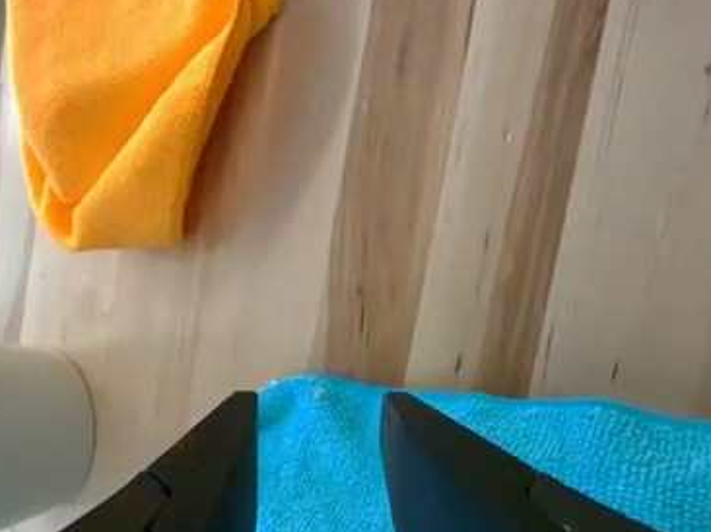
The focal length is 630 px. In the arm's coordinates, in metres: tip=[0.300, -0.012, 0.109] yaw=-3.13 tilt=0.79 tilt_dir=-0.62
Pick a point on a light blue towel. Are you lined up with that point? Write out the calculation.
Light blue towel: pixel (677, 480)
Spot straight below the gripper: (521, 399)
Offset right in the picture ≈ 0.041 m
Offset up in the picture ≈ -0.016 m
Picture right, in the arm's axes = (cos(yaw), sin(yaw)) = (cos(-3.13), sin(-3.13)) = (-1.000, -0.012)
Picture up, in the arm's axes = (-sin(yaw), cos(yaw)) = (0.012, -1.000)
Move = offset right · picture right + offset up · picture up = 0.041 · (-1.000, -0.012) + (-0.016) · (0.012, -1.000) = (-0.041, 0.016) m
New position = tip + move = (0.300, -0.012) + (-0.041, 0.016) = (0.259, 0.004) m
Distance to move = √((-0.041)² + 0.016²) = 0.044 m
Lined up (within 0.02 m)? 0.044 ≥ 0.02, so no
